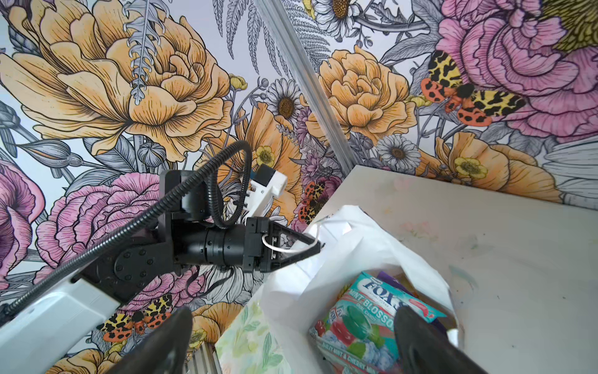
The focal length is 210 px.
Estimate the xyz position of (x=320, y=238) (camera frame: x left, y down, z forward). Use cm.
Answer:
(-3.9, 5.5, 30.3)

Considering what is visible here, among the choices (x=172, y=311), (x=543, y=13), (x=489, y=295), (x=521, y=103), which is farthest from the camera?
(x=172, y=311)

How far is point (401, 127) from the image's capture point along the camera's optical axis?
51.2 cm

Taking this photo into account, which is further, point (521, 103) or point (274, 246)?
point (521, 103)

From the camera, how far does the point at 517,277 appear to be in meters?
0.345

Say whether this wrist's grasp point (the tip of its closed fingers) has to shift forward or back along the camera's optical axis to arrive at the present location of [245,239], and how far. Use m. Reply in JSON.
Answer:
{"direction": "forward", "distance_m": 0.165}

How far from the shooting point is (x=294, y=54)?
55.2 cm

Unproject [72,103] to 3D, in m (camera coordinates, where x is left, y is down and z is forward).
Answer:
(0.394, -0.160, 0.374)

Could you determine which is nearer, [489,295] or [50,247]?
[489,295]

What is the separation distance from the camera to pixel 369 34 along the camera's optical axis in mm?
408

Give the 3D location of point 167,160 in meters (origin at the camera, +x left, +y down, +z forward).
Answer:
(0.284, -0.080, 0.475)

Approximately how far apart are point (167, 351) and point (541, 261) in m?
0.526

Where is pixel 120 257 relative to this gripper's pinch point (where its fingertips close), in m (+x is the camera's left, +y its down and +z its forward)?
(0.178, 0.007, 0.123)

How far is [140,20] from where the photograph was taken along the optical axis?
15.54 inches

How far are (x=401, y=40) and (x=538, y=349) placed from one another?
0.490m

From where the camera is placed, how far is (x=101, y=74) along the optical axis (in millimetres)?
385

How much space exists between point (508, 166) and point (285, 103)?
0.512 metres

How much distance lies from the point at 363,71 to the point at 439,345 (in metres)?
0.524

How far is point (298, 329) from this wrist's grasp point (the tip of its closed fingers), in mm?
270

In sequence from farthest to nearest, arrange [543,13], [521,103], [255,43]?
[255,43], [521,103], [543,13]

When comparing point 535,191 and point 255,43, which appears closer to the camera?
point 535,191

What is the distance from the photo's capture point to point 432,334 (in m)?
0.070

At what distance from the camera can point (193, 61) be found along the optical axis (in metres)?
0.455

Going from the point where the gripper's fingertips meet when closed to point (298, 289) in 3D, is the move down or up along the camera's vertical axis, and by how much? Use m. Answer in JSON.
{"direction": "down", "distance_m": 0.071}

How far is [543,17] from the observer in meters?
0.252

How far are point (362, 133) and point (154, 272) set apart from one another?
59.8 cm

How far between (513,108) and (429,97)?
12.5cm
